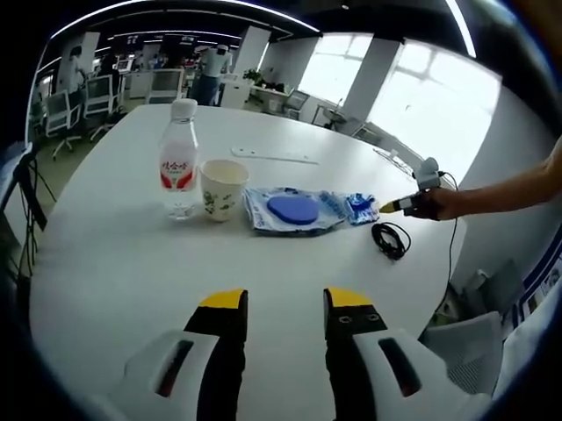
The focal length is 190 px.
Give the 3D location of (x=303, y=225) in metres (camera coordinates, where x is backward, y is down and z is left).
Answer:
(-0.334, 0.030, -0.031)

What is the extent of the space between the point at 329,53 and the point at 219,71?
272.4 cm

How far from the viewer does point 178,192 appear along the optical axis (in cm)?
22.0

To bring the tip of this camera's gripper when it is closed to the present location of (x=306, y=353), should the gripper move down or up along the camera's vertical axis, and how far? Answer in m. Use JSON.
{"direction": "down", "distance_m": 0.118}

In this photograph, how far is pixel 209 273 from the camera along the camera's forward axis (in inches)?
8.31

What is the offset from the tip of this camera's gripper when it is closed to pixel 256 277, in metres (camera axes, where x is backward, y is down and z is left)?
(-0.106, 0.039, 0.036)

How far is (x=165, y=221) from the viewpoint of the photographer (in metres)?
0.241

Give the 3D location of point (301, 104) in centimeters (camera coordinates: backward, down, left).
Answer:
(-278.3, -177.0, -26.2)

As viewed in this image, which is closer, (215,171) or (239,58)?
(215,171)

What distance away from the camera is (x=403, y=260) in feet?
1.188

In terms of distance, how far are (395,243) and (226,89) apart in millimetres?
3090

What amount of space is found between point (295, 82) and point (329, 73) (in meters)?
1.258

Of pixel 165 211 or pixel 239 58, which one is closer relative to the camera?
pixel 165 211

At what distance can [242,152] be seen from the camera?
49.5cm

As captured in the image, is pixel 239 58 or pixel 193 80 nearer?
pixel 193 80

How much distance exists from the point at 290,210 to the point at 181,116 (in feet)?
0.797

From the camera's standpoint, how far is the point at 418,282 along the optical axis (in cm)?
31.7

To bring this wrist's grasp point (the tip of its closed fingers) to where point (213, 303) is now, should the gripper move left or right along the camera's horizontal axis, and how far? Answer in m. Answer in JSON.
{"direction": "left", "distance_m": 0.037}

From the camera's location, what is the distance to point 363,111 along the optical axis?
2.552 metres

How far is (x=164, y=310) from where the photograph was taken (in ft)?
0.494

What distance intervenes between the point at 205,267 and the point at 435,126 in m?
2.807

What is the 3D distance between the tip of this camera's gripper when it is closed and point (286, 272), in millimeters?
134

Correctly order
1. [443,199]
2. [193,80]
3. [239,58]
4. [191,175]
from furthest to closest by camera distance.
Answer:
[239,58] > [193,80] > [443,199] > [191,175]

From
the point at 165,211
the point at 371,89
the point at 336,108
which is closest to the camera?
the point at 165,211

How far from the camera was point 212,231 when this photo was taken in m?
0.262

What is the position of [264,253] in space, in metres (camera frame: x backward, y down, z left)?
(-0.267, 0.064, 0.031)

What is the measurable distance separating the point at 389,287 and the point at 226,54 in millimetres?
2913
